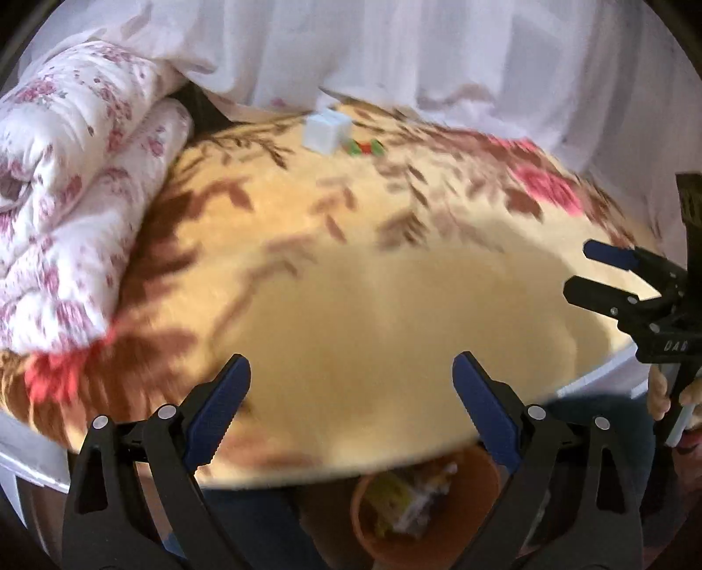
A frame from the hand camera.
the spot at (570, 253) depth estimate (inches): 11.4
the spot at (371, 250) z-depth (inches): 10.9
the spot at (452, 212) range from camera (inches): 13.7
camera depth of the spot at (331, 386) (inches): 6.6
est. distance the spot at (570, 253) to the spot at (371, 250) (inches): 11.4
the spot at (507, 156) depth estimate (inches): 20.0
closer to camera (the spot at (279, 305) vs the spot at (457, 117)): spot at (279, 305)
